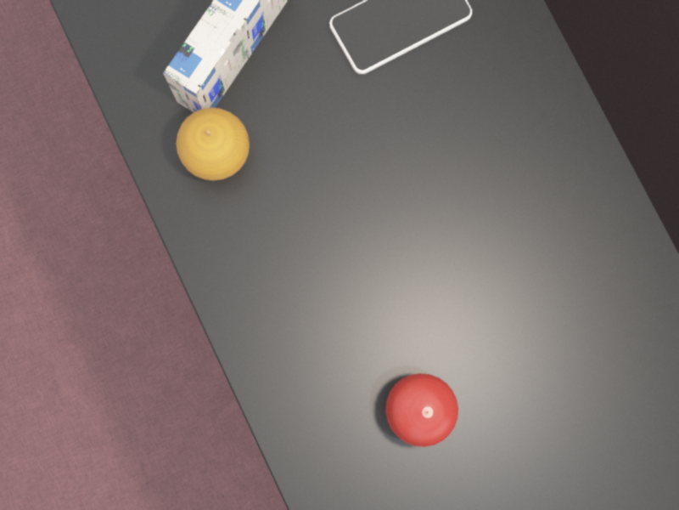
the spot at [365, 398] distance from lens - 831 millimeters
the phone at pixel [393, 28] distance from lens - 875 millimeters
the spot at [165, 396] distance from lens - 1611 millimeters
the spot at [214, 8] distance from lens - 778 millimeters
